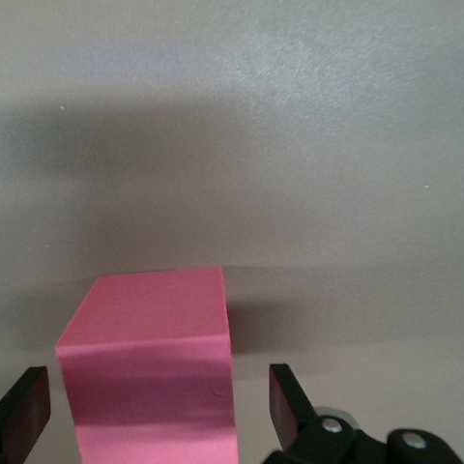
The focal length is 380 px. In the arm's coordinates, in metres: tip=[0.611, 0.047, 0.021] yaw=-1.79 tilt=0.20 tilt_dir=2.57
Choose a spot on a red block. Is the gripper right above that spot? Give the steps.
Red block: at (149, 371)
Spot straight below the gripper: (160, 369)
Offset right in the image ≈ 0.001 m
Offset up in the image ≈ 0.027 m
Image right, in the arm's axes = (cos(yaw), sin(yaw)) = (cos(-1.79), sin(-1.79)) = (-0.217, -0.976)
Image up, in the arm's axes = (-sin(yaw), cos(yaw)) = (0.976, -0.217)
Move = offset right × image right + offset up × image up = 0.001 × (-0.217, -0.976) + 0.027 × (0.976, -0.217) = (0.026, -0.007) m
New position = tip + move = (0.611, 0.047) + (0.026, -0.007) = (0.637, 0.040) m
Distance to move = √(0.026² + (-0.007)²) = 0.027 m
Lined up (within 0.02 m)? 0.027 ≥ 0.02, so no
